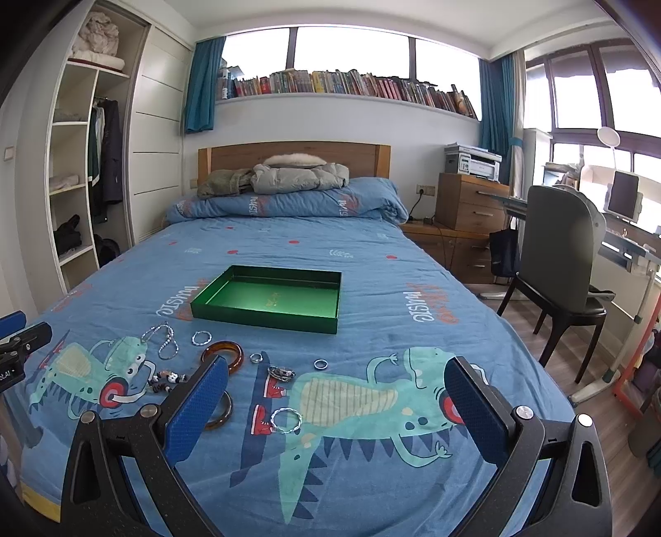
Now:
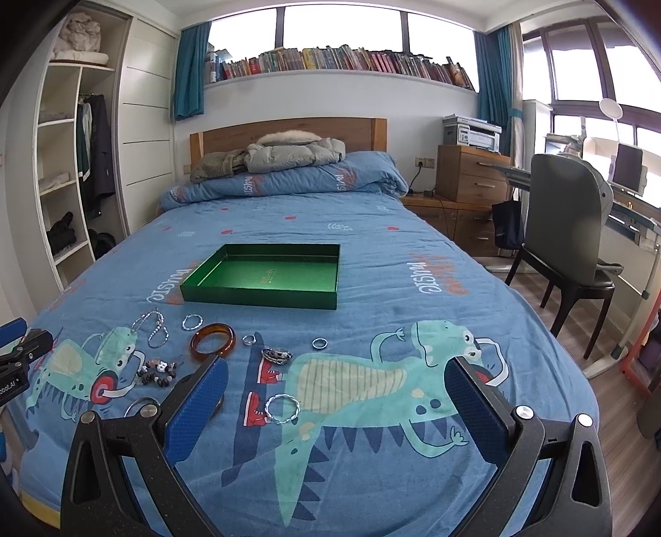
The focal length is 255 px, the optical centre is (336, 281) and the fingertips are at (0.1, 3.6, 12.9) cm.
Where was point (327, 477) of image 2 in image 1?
[325, 481]
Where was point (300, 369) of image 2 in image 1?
[303, 387]
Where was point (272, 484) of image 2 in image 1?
[275, 486]
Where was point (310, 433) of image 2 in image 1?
[311, 442]
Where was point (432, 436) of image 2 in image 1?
[419, 449]
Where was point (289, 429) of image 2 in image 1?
[292, 439]
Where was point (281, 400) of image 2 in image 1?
[285, 413]
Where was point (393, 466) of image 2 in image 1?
[384, 473]
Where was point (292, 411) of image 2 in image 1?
[295, 423]
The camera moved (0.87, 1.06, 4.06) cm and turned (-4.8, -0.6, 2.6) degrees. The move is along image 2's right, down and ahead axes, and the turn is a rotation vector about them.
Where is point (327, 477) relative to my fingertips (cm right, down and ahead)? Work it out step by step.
In image 1: (325, 481)
Lens distortion: too large to triangulate
Depth by eye ≈ 19.6 cm
Right of the camera ≈ -0.9 cm
Down from the camera ≈ 19.1 cm
From the fingertips = (right, down, depth) - fingertips = (-0.9, 19.1, 19.6) - (0.1, 3.6, 12.9) = (-1.0, 15.5, 6.7) cm
Would the fingertips close on that exact spot? no
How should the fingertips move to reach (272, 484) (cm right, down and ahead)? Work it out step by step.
In image 1: (275, 486)
Lens distortion: too large to triangulate
Depth by eye ≈ 18.4 cm
Right of the camera ≈ -6.3 cm
Down from the camera ≈ 19.7 cm
From the fingertips = (right, down, depth) - fingertips = (-6.3, 19.7, 18.4) - (0.1, 3.6, 12.9) = (-6.4, 16.1, 5.5) cm
Would the fingertips close on that exact spot? no
